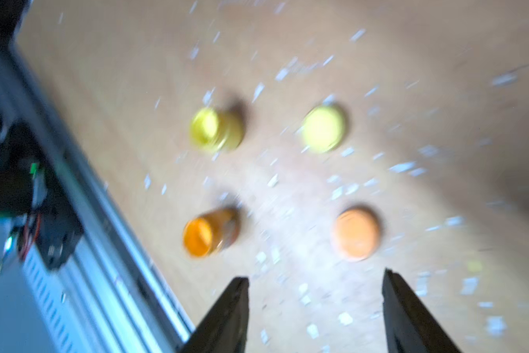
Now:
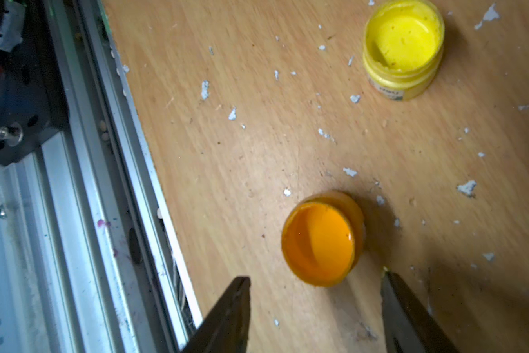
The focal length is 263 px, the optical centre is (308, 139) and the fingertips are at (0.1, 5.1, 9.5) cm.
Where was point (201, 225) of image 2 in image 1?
[166, 256]
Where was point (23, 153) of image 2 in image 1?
[66, 258]
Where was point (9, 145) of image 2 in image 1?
[57, 256]
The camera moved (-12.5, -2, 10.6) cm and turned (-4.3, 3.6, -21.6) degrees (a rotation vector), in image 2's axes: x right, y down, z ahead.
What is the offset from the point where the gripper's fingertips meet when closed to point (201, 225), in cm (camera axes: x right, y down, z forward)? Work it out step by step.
Same point in image 1: (166, 256)
Lens distortion: small
With the camera's turn undone = (166, 256) rotated by (4.3, -3.6, 21.6) degrees = (117, 174)
Shift in x = 117 − 201 = -84 px
Pixels from centre = 117 − 308 = -191 px
Depth = (focal length × move right − pixels from centre × move ahead) / shift = (263 × (-12.5) − (-191) × 10.6) / (-84) = (-3287.5 − (-2024.6)) / (-84) = -1262.9 / (-84) = 15.0 cm
Right of the camera ≈ -6.2 cm
Down from the camera ≈ 4.6 cm
From the fingertips = (right, down, depth) − fingertips = (-6.2, 4.6, 15.0) − (0.1, 5.1, 9.5) = (-6.3, -0.5, 5.5) cm
Would the fingertips close on that exact spot? no
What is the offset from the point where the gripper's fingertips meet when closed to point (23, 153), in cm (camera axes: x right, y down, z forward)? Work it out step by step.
Same point in image 1: (66, 258)
Lens distortion: small, but non-square pixels can throw off triangulation
Depth by eye ≈ 19.4 cm
Right of the camera = (x − centre x) × depth / focal length = (23 − 308) × 19.4 / 263 = -21.0 cm
Down from the camera = (y − centre y) × depth / focal length = (153 − 139) × 19.4 / 263 = 1.0 cm
From the fingertips = (right, down, depth) − fingertips = (-21.0, 1.0, 19.4) − (0.1, 5.1, 9.5) = (-21.1, -4.1, 9.9) cm
Would the fingertips close on that exact spot? no
